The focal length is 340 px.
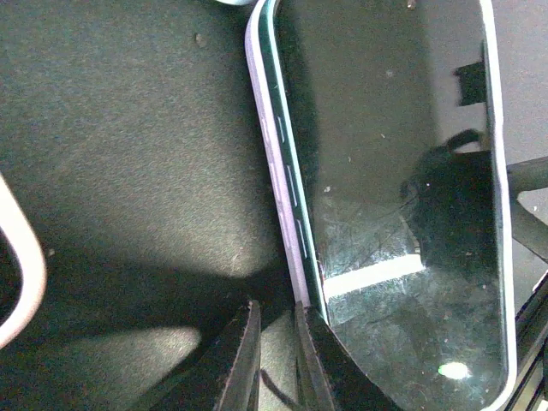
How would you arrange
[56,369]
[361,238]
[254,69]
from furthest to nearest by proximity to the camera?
1. [361,238]
2. [254,69]
3. [56,369]

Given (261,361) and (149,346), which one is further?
(261,361)

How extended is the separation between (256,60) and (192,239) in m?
0.050

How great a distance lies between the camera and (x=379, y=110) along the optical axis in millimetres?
115

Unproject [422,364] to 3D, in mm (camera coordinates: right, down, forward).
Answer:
(54, 57, 122)

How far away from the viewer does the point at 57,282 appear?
0.068 m

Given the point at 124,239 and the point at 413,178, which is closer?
the point at 124,239

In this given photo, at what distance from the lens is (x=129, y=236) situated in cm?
7.6

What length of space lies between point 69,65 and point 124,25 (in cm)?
1.5

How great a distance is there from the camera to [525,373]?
24.4 cm

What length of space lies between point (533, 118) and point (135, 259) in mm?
268

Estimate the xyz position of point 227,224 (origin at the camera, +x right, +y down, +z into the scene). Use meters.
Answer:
(-0.013, 0.005, 0.091)

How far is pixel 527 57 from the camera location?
214mm

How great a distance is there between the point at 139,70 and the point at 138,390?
7.5cm

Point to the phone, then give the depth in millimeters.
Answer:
(395, 171), 119 millimeters

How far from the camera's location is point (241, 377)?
0.201ft

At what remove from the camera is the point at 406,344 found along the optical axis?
0.120 m

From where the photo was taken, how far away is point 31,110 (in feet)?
0.210
